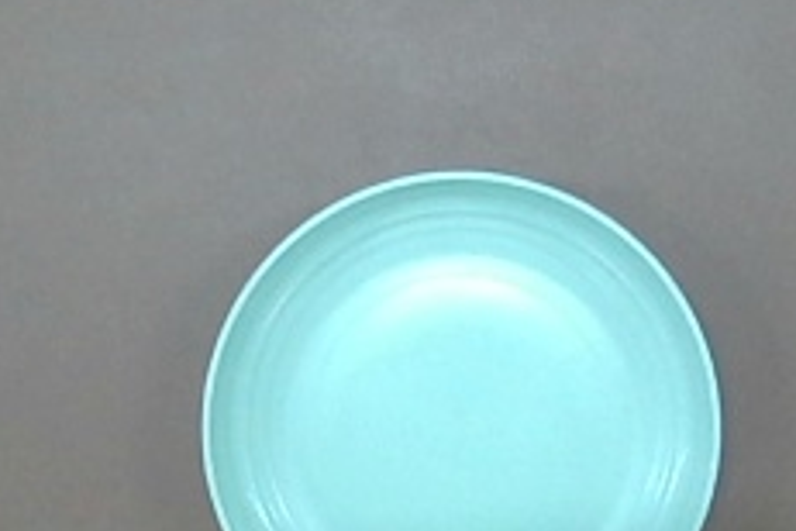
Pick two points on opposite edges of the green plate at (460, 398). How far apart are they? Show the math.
Actual size: about 19.5 cm
Edges: (205, 429), (718, 429)
Size in pixels = 718 - 205 = 513 px
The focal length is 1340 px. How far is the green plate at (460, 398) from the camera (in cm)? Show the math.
Depth = focal length * actual size / size in pixels = 1340 * 19.5 / 513 = 50.9 cm
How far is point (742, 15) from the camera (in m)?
0.51
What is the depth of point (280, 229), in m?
0.53
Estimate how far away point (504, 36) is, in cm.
51.2
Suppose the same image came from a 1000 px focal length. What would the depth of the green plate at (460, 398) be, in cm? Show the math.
Depth = focal length * actual size / size in pixels = 1000 * 19.5 / 513 = 38.0 cm
